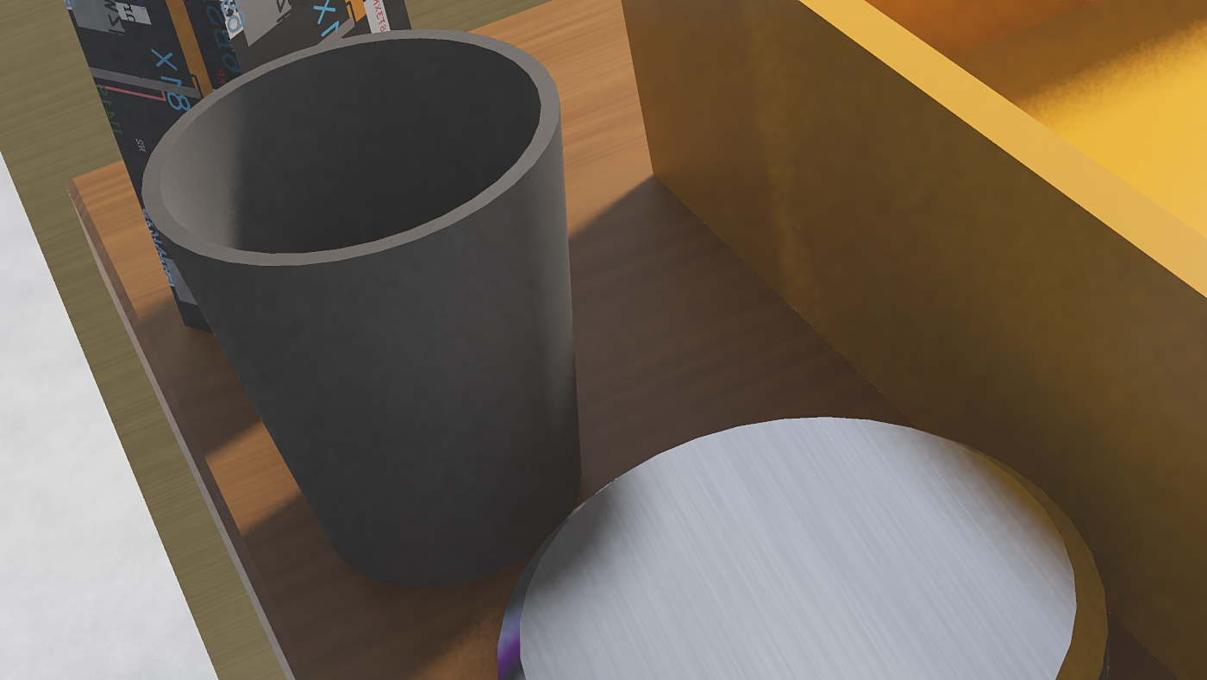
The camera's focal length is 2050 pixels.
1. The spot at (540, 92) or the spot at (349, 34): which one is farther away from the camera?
The spot at (349, 34)
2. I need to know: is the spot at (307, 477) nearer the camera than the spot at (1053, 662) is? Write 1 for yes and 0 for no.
0
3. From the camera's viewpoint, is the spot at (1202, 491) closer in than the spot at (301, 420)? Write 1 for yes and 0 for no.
1
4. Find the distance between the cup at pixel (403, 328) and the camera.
30.6 centimetres
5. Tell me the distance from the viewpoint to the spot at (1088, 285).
28.3 centimetres
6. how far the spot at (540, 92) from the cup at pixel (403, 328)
4.5 centimetres
